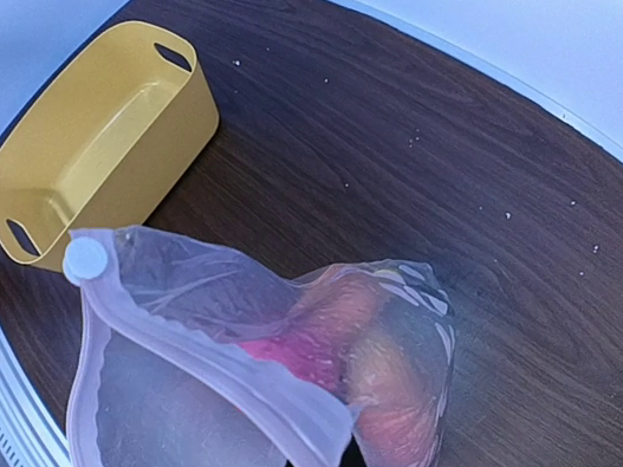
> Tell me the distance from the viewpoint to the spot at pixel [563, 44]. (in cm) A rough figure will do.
36 centimeters
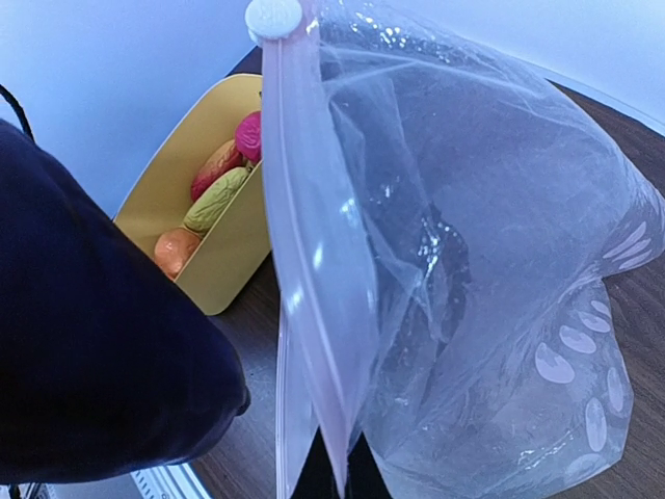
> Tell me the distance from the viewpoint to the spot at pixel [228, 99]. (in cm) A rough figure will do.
47 centimeters
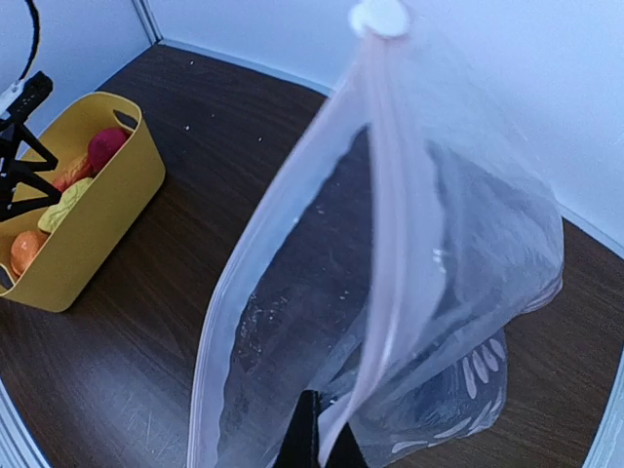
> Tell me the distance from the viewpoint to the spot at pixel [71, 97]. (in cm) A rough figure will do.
60 centimeters
